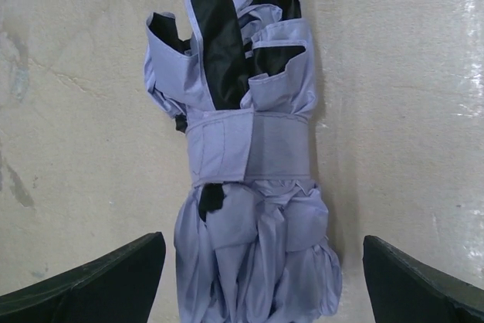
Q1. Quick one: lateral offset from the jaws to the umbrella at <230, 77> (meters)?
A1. left by 0.012 m

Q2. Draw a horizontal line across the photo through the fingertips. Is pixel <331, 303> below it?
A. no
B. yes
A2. B. yes

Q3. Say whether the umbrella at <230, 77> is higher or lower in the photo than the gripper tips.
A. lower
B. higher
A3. B. higher

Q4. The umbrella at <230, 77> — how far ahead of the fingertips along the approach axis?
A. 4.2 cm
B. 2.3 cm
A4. A. 4.2 cm

